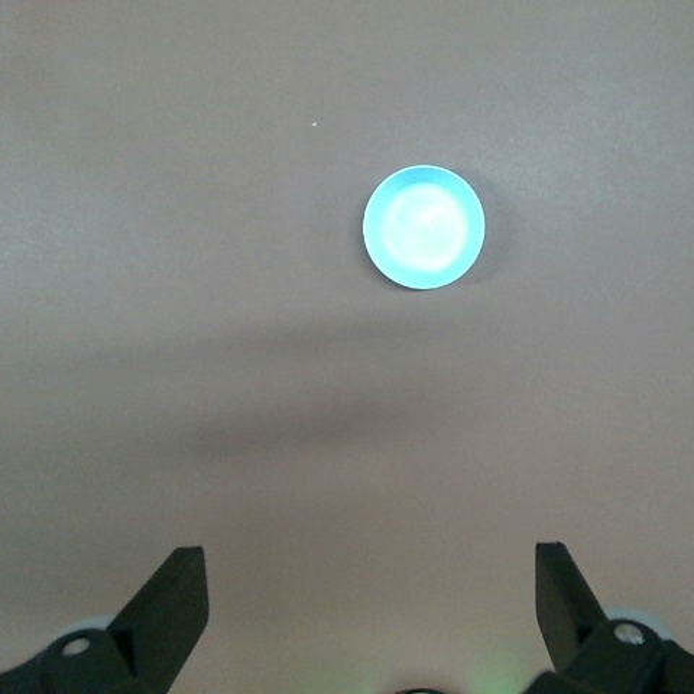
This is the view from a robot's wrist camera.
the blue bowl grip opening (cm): 12
